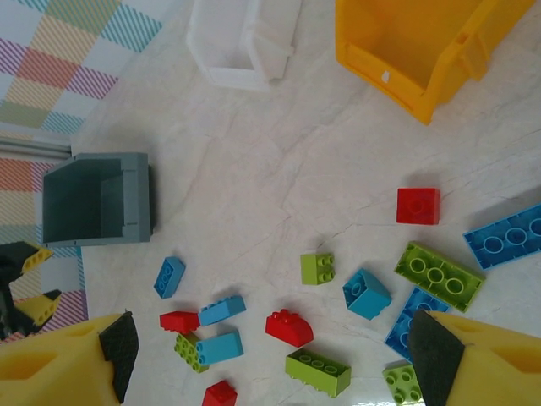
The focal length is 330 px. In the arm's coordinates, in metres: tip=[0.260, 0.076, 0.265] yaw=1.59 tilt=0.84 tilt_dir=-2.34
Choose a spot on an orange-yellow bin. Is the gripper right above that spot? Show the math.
Orange-yellow bin: at (416, 48)
Where the gripper would land: (447, 265)
Offset right in the picture ≈ -0.016 m
Offset up in the picture ≈ 0.202 m
Picture right, in the arm's axes = (cos(yaw), sin(yaw)) = (cos(1.59), sin(1.59)) = (-0.019, 1.000)
Picture up, in the arm's axes = (-sin(yaw), cos(yaw)) = (-1.000, -0.019)
Move = offset right × picture right + offset up × picture up = -0.016 × (-0.019, 1.000) + 0.202 × (-1.000, -0.019) = (-0.202, -0.020) m
Target = tip + move = (0.260, 0.076) + (-0.202, -0.020) = (0.058, 0.056) m
Length of the move = √((-0.202)² + (-0.020)²) = 0.203 m
Lined up (within 0.02 m)? 0.203 ≥ 0.02, so no
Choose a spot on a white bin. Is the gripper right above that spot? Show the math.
White bin: at (256, 46)
Where the gripper would land: (447, 265)
Offset right in the picture ≈ -0.162 m
Offset up in the picture ≈ 0.232 m
Picture right, in the arm's axes = (cos(yaw), sin(yaw)) = (cos(1.59), sin(1.59)) = (-0.019, 1.000)
Picture up, in the arm's axes = (-sin(yaw), cos(yaw)) = (-1.000, -0.019)
Move = offset right × picture right + offset up × picture up = -0.162 × (-0.019, 1.000) + 0.232 × (-1.000, -0.019) = (-0.229, -0.166) m
Target = tip + move = (0.260, 0.076) + (-0.229, -0.166) = (0.031, -0.090) m
Length of the move = √((-0.229)² + (-0.166)²) = 0.283 m
Lined up (within 0.02 m)? 0.283 ≥ 0.02, so no
